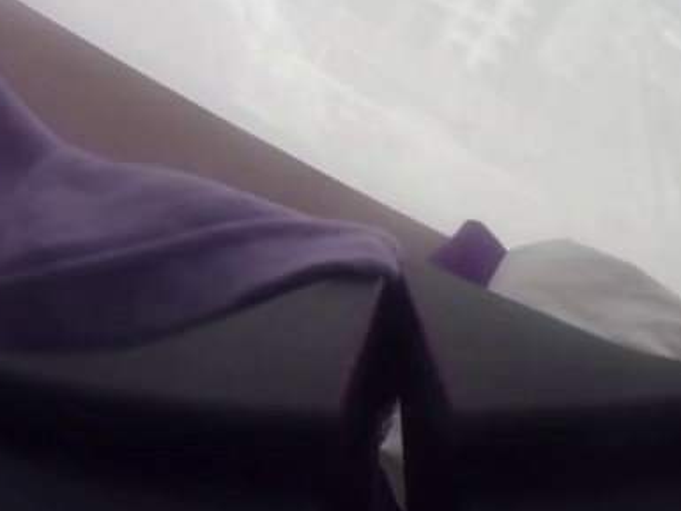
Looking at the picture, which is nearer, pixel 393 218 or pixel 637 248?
pixel 393 218

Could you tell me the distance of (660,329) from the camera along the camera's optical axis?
0.20 meters

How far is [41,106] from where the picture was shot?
0.30 m

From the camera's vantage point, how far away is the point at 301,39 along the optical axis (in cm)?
51.7

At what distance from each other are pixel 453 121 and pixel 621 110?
6.04 inches

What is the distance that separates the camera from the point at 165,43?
53.5cm

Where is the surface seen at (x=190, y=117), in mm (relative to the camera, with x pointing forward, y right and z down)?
(345, -90, -78)

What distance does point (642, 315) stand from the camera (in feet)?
0.68

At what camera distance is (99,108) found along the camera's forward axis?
32.2 cm

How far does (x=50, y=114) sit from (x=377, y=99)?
0.31 meters

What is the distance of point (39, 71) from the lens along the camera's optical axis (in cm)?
31.5

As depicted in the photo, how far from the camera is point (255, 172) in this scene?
34.3 cm

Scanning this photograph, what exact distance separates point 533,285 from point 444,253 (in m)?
0.09

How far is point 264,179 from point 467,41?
24.6cm

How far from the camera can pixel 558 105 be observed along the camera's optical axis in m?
0.49

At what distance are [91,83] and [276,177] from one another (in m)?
0.12

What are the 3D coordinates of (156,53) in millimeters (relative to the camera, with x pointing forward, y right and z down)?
(543, -180, -186)

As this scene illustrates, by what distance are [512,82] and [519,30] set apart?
47 millimetres

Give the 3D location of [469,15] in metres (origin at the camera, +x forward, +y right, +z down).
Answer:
(0.466, 0.106, -0.197)
